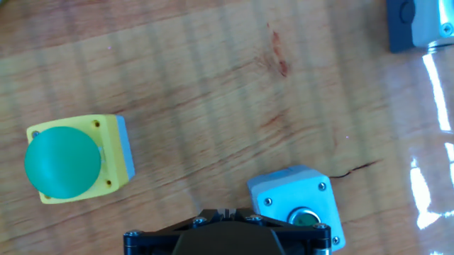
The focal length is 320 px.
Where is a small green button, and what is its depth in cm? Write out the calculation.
Position in the image: (306, 219)
Edges: (294, 219), (317, 219)
Apparent size = 317 - 294 = 23 px
Physical size ≈ 2.0 cm
Depth = focal length · physical size / apparent size = 320 · 2.0 / 23 = 27.8 cm
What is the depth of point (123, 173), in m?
0.311
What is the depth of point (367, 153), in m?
0.377
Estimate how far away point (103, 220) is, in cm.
35.7
